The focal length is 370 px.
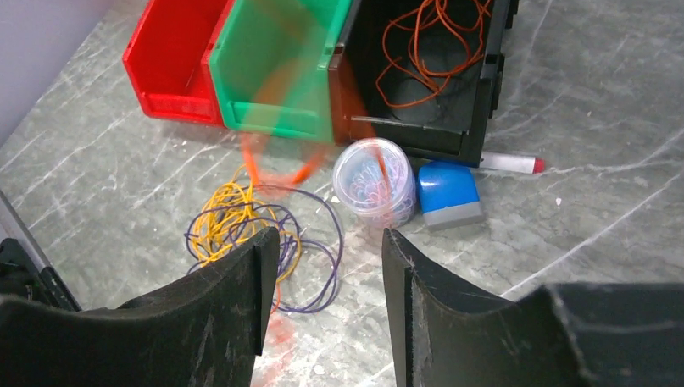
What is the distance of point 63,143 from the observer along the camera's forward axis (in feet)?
1.643

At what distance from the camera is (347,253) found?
31.5cm

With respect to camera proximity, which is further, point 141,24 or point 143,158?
point 143,158

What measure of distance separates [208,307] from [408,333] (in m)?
0.046

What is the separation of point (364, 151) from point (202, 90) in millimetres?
254

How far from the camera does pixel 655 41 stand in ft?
0.925

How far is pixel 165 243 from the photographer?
15.18 inches

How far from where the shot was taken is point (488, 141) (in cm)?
30.3

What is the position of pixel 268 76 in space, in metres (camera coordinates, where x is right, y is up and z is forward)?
(-0.079, 0.125, 0.391)

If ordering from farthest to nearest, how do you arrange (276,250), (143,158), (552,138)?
(143,158) > (552,138) > (276,250)

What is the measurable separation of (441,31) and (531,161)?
0.155m

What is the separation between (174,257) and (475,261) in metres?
0.290

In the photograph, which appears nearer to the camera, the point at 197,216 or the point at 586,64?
the point at 586,64

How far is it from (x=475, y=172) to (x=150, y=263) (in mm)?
334

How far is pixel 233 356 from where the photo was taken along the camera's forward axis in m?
0.089

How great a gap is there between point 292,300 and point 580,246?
0.744 ft

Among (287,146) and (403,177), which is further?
(287,146)

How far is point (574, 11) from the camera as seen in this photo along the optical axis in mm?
311

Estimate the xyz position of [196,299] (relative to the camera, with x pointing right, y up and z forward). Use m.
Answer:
(-0.030, -0.022, 0.076)

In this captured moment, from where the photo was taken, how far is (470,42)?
0.331 metres

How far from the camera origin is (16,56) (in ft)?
1.733

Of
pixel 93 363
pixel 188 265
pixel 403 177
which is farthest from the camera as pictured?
pixel 188 265

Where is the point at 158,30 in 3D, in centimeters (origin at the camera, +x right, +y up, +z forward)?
(-19.9, 17.6, 39.5)
